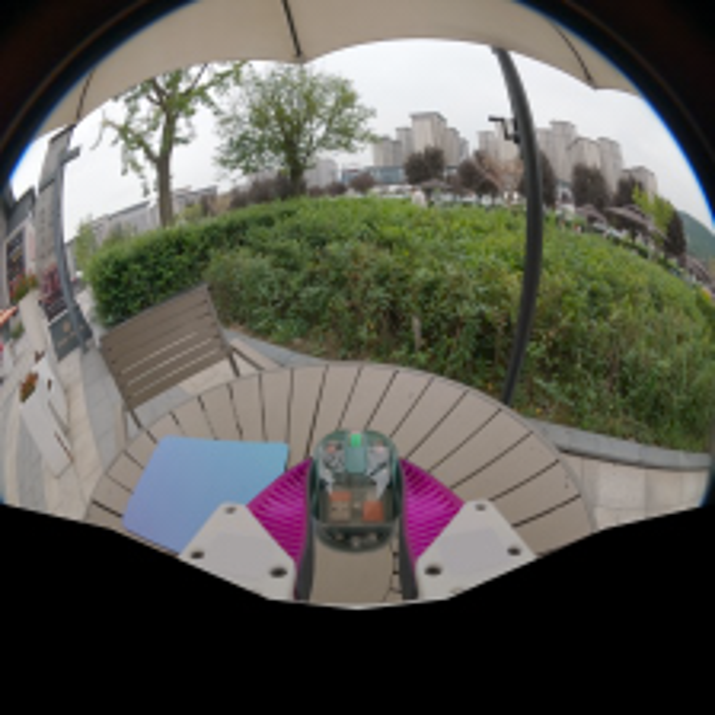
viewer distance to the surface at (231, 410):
483 millimetres
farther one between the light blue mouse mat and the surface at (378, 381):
The surface at (378, 381)
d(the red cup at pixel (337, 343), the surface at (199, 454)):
Not in frame
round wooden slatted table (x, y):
(480, 432)
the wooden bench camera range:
800 millimetres
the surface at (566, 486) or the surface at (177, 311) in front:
The surface at (566, 486)
